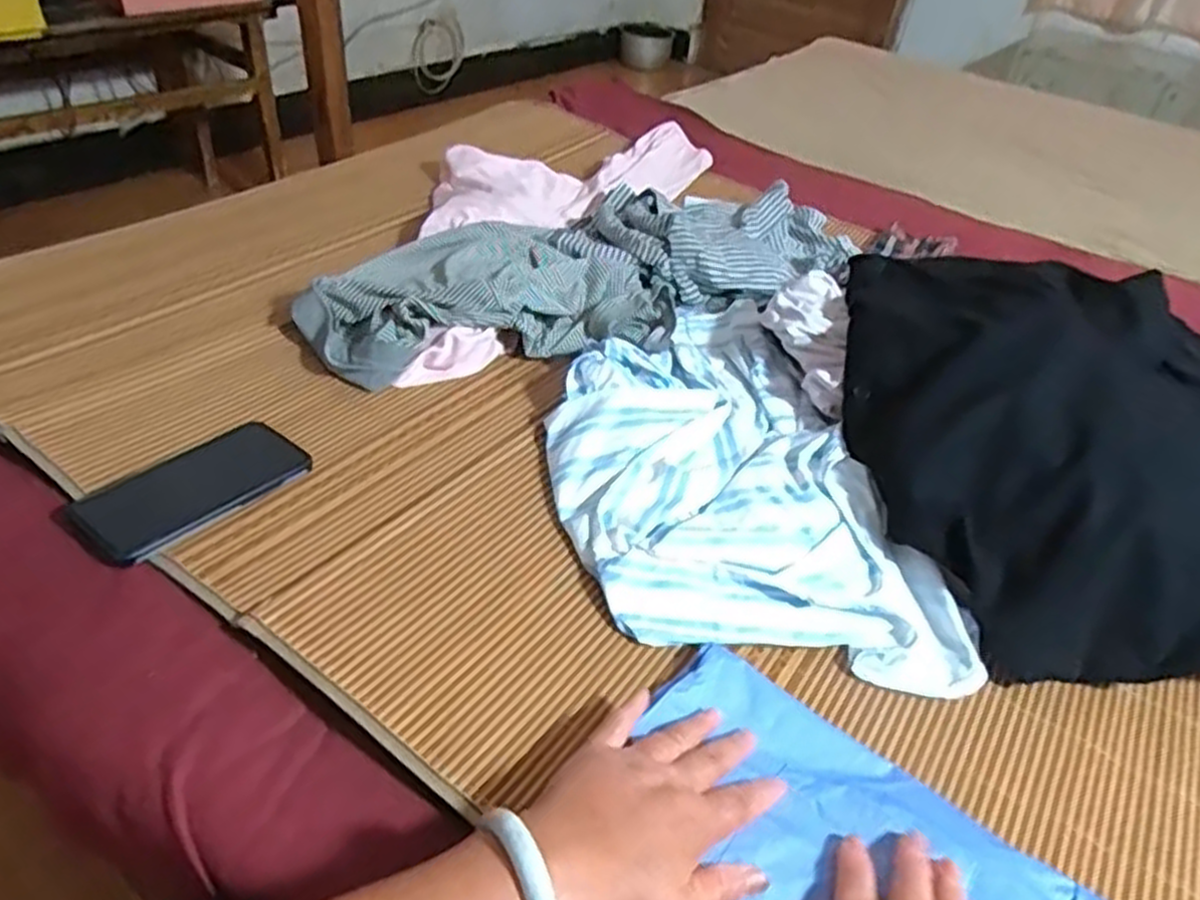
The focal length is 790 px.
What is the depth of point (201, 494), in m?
0.607
